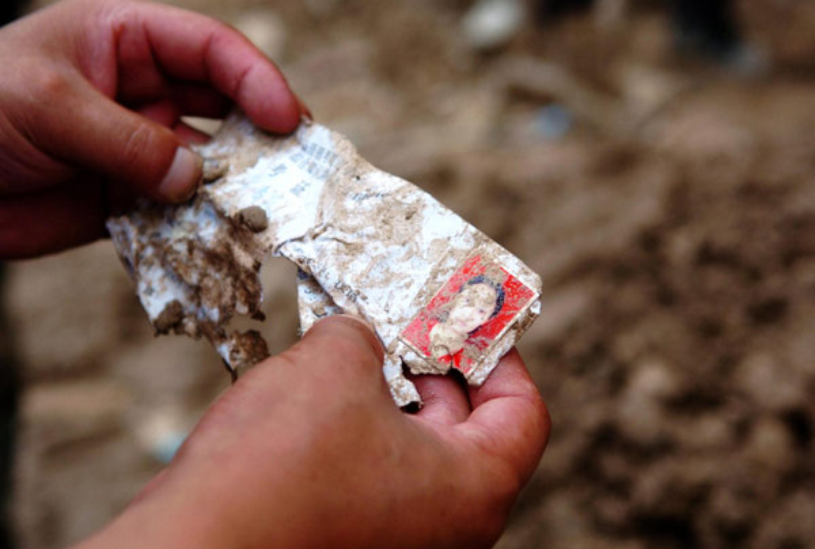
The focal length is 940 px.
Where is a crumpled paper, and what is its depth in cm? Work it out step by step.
Location: (332, 256)
Edges: (112, 219), (539, 309)
Span in pixels = √((539 − 112)² + (309 − 219)²) = 436 px
Actual span ≈ 13.0 cm
Depth = focal length × actual span / span in pixels = 940 × 13.0 / 436 = 28.0 cm
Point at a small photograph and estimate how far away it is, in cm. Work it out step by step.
Location: (467, 314)
Edges: (420, 353), (514, 276)
Span in pixels = √((514 − 420)² + (353 − 276)²) = 122 px
Actual span ≈ 3.3 cm
Depth = focal length × actual span / span in pixels = 940 × 3.3 / 122 = 25.4 cm
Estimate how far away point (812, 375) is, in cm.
34.5
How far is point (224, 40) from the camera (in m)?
0.31
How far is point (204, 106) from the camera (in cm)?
33.1
